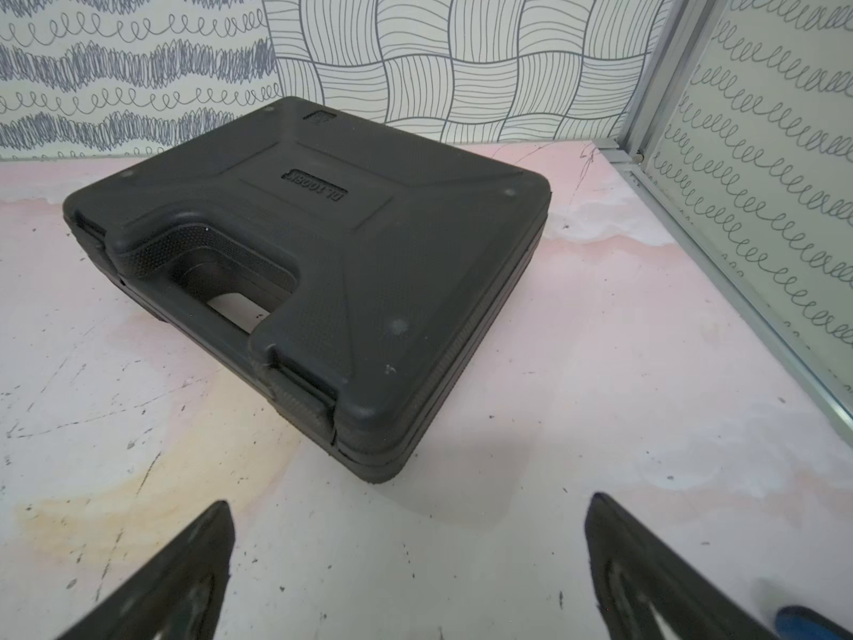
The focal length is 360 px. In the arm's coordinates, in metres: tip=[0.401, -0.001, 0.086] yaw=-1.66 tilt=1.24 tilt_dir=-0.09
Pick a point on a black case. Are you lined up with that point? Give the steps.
Black case: pixel (369, 230)
Where the gripper would land if it went straight down: (405, 576)
Error right in the picture: about -0.020 m
Error up in the picture: about 0.124 m
Picture right, in the arm's axes = (cos(yaw), sin(yaw)) = (cos(-1.66), sin(-1.66)) = (-0.089, -0.996)
Picture up, in the arm's axes = (-sin(yaw), cos(yaw)) = (0.996, -0.089)
Move = error right * picture right + error up * picture up = -0.020 * (-0.089, -0.996) + 0.124 * (0.996, -0.089) = (0.125, 0.009) m
Target = tip + move = (0.401, -0.001) + (0.125, 0.009) = (0.526, 0.008) m
Distance to move = sqrt(0.125^2 + 0.009^2) = 0.125 m
Lined up (within 0.02 m)? 0.125 >= 0.02, so no
